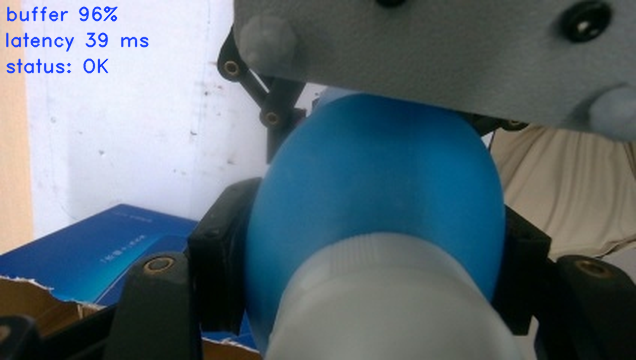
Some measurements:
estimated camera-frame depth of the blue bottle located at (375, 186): 7 cm
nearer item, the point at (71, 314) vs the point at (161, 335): the point at (161, 335)
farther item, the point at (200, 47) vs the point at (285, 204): the point at (200, 47)
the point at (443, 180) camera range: 7 cm
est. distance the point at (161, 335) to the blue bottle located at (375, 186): 5 cm
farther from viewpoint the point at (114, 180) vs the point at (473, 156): the point at (114, 180)
